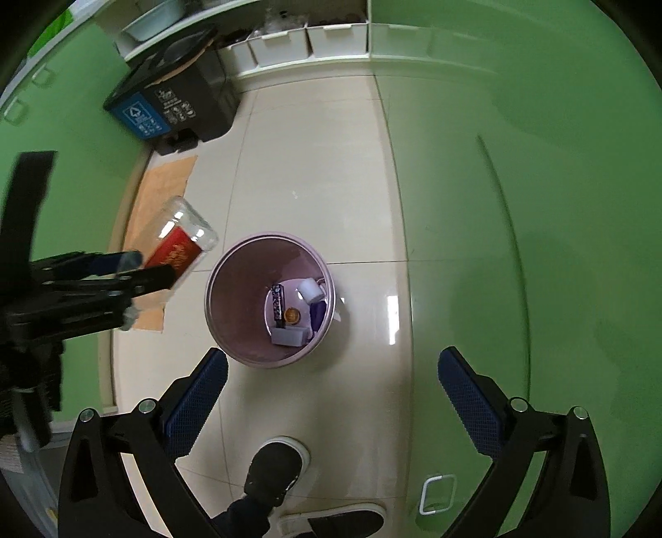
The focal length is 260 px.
can see the black shoe = yes
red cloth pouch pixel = not in frame
bottle pixel = (182, 240)
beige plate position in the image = not in this picture
the spot at (363, 113)–the spot at (268, 423) distance = 924 mm
the spot at (256, 277) to the spot at (219, 197) straight line = 335 mm
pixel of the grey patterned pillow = no grey patterned pillow in this image
